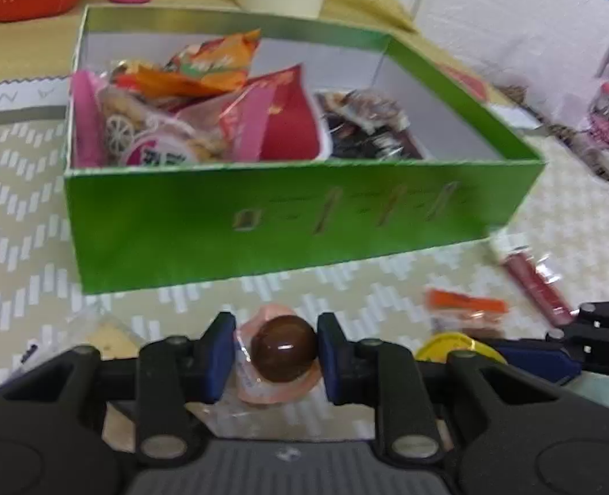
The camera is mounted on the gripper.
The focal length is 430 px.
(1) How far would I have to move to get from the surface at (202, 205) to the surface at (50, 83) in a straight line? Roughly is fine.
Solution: It's about 243 mm.
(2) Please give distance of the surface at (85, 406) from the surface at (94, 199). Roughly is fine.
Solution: I get 92 mm.
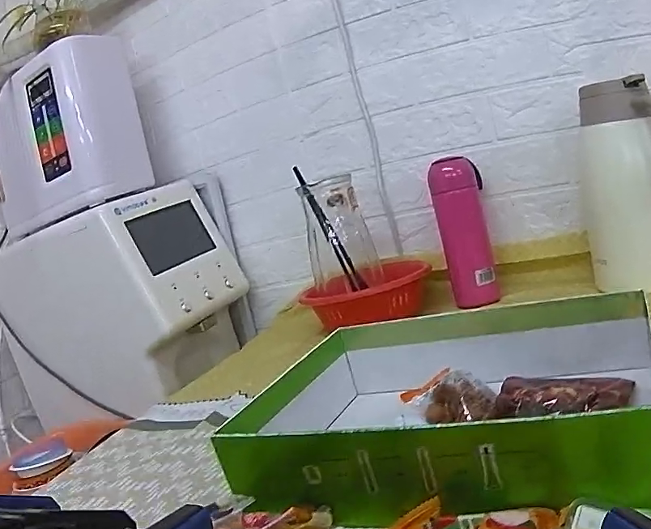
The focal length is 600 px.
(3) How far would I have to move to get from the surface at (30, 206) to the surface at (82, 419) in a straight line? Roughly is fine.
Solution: It's about 389 mm.
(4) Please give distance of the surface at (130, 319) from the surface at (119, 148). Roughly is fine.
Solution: I get 281 mm.
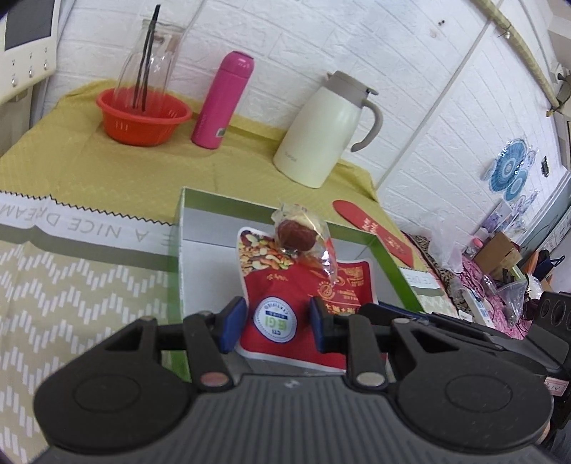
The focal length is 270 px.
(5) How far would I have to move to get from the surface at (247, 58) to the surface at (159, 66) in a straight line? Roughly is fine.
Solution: It's about 163 mm.
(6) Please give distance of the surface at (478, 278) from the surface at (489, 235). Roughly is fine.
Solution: I get 382 mm.
